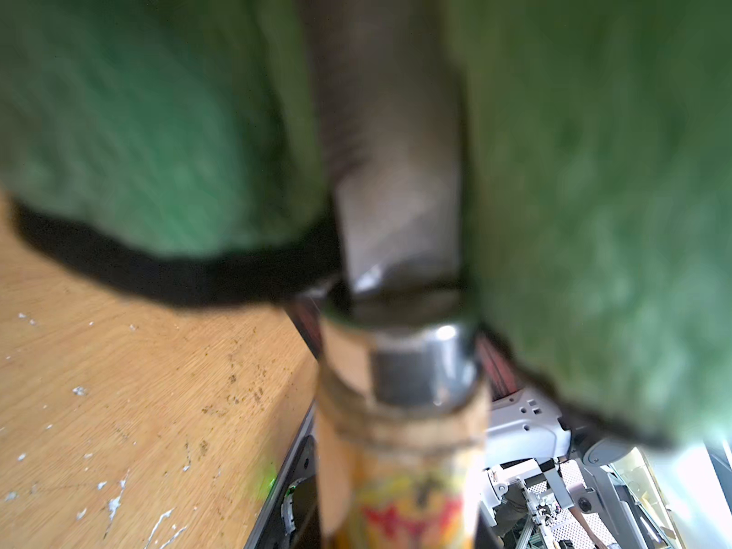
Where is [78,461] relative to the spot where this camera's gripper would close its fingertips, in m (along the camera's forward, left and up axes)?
(0.150, 0.220, -0.078)

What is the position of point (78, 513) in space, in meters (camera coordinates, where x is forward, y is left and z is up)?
(0.230, 0.201, -0.157)

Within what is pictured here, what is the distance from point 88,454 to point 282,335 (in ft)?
1.031

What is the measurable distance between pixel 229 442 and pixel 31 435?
6.68 inches

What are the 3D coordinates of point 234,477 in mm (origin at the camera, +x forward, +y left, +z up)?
(345, 142, -208)

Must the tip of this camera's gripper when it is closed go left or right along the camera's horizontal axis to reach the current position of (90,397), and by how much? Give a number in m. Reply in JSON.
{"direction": "left", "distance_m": 0.233}

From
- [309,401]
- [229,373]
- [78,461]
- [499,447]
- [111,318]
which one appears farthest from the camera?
[309,401]

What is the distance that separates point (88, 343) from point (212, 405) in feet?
0.432

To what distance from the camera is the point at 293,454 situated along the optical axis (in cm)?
43.3

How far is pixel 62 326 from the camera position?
0.279m

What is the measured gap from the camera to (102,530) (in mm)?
236

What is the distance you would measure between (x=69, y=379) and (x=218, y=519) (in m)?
0.178

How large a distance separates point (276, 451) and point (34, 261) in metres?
0.310

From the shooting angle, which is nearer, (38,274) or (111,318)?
(38,274)

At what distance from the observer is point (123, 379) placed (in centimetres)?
29.8

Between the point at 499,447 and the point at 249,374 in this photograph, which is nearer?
the point at 499,447

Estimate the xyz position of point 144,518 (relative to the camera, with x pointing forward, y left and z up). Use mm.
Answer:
(260, 178, -184)

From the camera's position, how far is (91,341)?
0.291m

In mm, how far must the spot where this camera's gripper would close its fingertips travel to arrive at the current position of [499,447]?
320

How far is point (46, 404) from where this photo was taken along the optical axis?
0.245 metres

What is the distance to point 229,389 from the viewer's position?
0.398 meters

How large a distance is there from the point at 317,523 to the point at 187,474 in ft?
0.973

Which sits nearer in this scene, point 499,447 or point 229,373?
point 499,447

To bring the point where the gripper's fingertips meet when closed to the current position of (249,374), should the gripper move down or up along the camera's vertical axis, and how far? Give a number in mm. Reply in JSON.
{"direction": "down", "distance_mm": 79}

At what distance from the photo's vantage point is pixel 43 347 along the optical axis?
0.854ft

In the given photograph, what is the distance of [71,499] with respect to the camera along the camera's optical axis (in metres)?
0.231

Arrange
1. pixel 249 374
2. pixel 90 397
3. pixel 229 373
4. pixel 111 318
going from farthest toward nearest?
pixel 249 374
pixel 229 373
pixel 111 318
pixel 90 397
